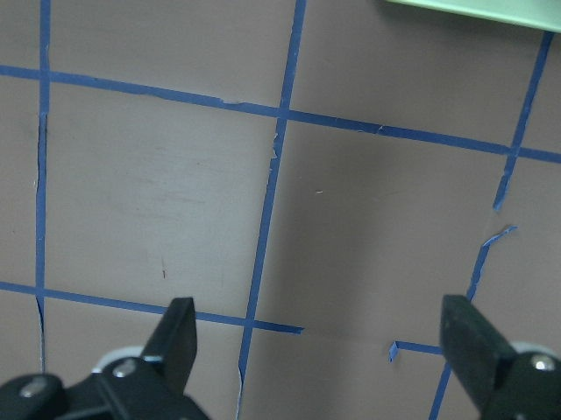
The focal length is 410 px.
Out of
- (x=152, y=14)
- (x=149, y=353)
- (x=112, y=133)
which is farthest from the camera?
(x=112, y=133)

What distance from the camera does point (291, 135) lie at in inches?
16.34

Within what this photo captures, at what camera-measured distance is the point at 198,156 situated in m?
0.420

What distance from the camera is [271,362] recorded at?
0.480 meters

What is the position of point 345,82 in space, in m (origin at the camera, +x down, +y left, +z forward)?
(-0.124, -0.057, 0.402)

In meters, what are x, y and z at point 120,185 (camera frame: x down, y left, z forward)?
(-0.024, 0.174, 0.428)

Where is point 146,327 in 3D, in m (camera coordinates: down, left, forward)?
(0.137, 0.161, 0.469)

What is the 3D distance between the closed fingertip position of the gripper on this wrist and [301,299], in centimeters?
30.8

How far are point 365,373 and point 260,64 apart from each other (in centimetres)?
36.5

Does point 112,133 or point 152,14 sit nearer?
point 152,14

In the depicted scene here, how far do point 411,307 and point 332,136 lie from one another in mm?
212

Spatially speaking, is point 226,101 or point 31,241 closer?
point 226,101

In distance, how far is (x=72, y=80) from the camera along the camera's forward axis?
403 millimetres

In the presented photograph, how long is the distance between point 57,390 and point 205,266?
14.15 inches

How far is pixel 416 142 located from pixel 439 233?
102 millimetres

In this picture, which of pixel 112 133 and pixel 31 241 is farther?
pixel 31 241

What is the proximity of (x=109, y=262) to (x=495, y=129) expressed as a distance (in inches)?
16.94

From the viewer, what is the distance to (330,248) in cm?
44.5

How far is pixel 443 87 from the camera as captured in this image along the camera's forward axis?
15.85 inches

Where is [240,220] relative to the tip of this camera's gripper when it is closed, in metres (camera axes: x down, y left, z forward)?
(-0.026, 0.062, 0.278)

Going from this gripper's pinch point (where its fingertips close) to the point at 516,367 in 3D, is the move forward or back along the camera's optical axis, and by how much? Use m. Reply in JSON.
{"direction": "back", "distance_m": 0.059}

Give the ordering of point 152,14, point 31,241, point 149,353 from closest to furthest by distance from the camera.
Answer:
point 149,353 → point 152,14 → point 31,241

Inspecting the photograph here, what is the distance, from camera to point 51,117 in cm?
41.2

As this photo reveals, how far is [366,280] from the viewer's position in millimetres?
454

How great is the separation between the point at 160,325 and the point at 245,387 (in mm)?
409

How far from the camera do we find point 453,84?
0.402 metres

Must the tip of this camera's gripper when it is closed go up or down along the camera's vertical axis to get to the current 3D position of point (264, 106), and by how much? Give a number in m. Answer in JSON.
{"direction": "up", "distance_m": 0.141}
